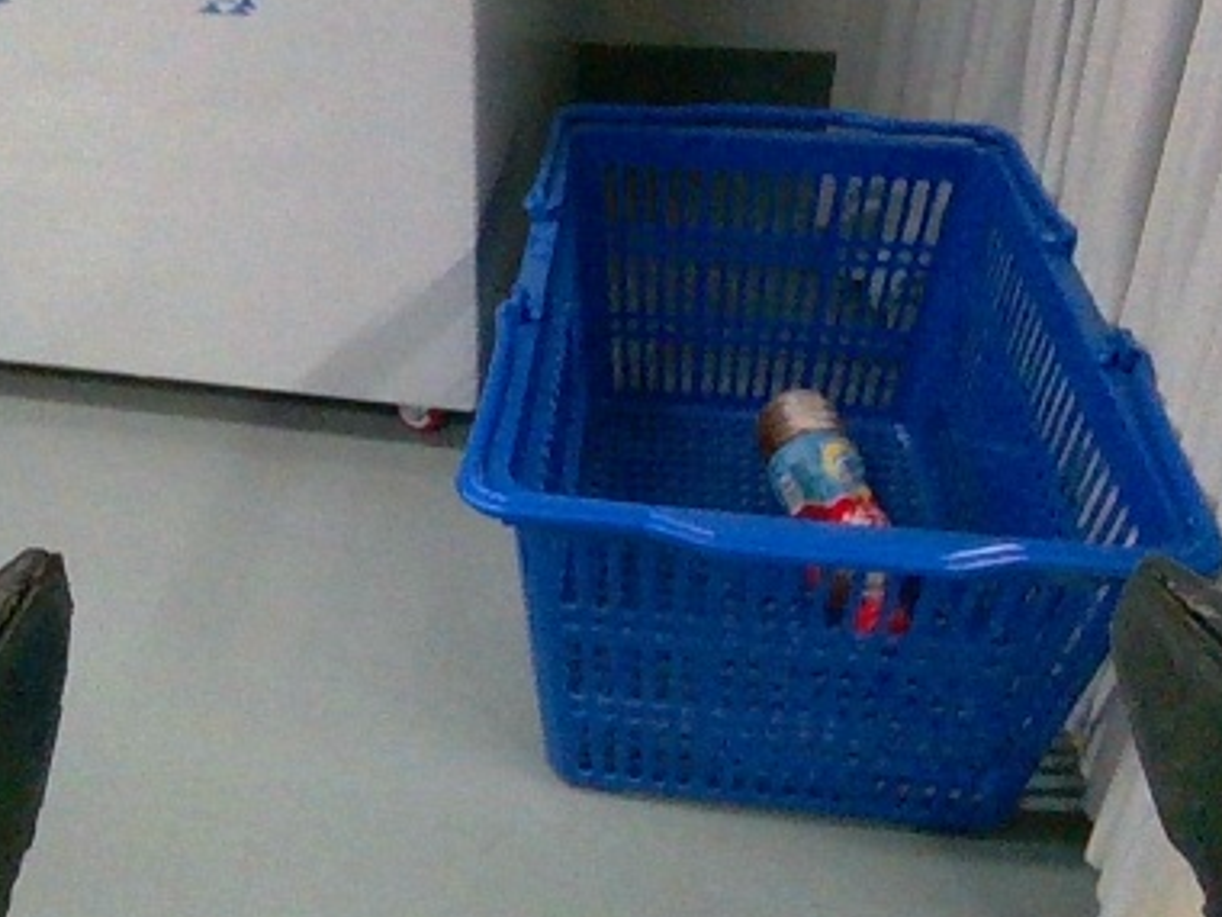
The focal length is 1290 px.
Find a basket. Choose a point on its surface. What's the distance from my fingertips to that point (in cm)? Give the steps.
Where the fingertips would meet: pixel (577, 602), depth: about 10.0 cm
Basket: pixel (738, 661), depth: about 63.6 cm
Forward = object depth - fingertip depth = 63.6 - 10.0 = 53.6 cm
Right of the fingertips: about 12.2 cm
Down from the fingertips: about 15.0 cm
Total distance = sqrt(forward^2 + right^2 + down^2) = sqrt(53.6^2 + 12.2^2 + 15.0^2) = 57.0 cm
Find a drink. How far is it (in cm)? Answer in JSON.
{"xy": [821, 471], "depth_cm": 83.7}
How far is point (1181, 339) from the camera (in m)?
0.589
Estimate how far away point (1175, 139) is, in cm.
60.7
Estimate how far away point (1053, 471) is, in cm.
69.4
